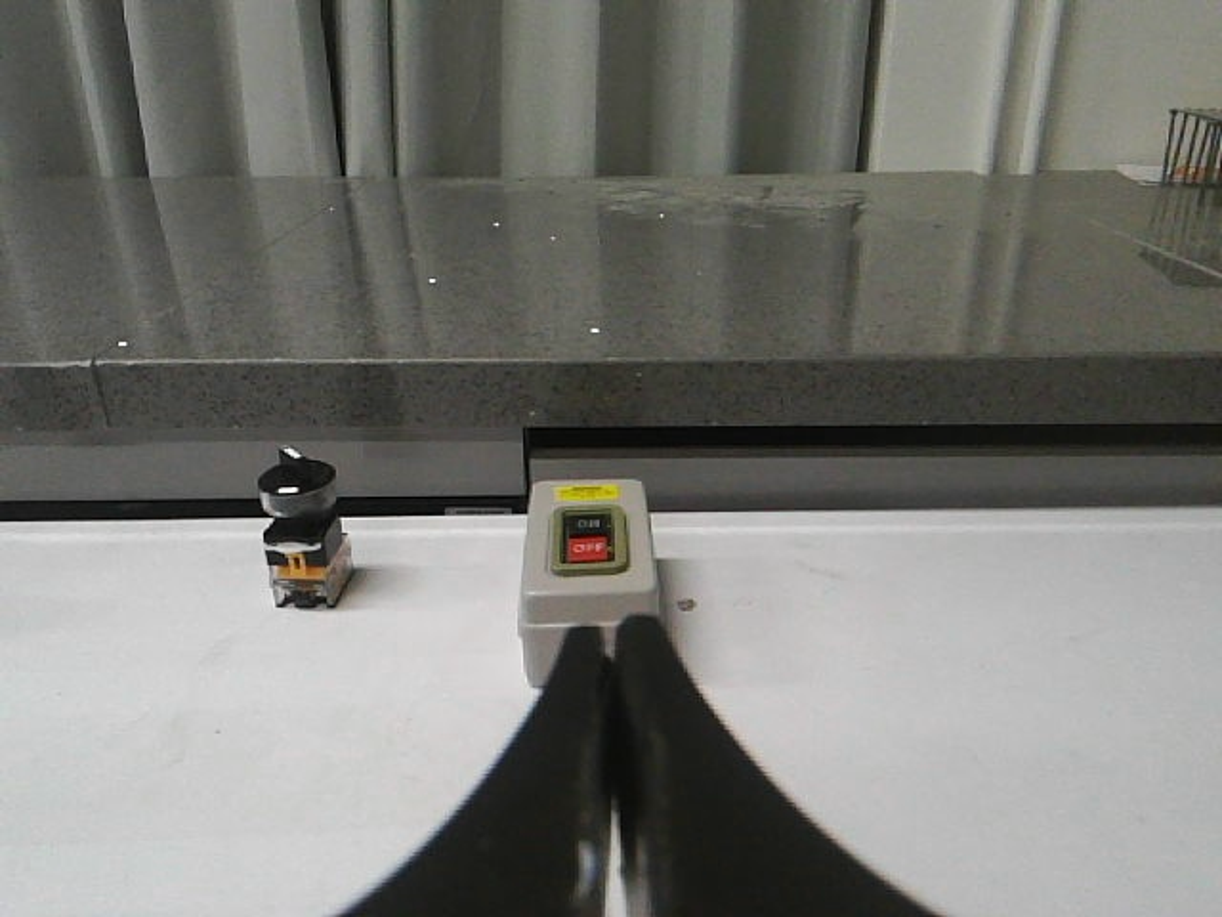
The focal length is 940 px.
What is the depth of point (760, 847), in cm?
6.8
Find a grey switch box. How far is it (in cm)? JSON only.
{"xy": [587, 562], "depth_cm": 40.7}
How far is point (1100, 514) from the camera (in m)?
0.554
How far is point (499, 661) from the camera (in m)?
0.426
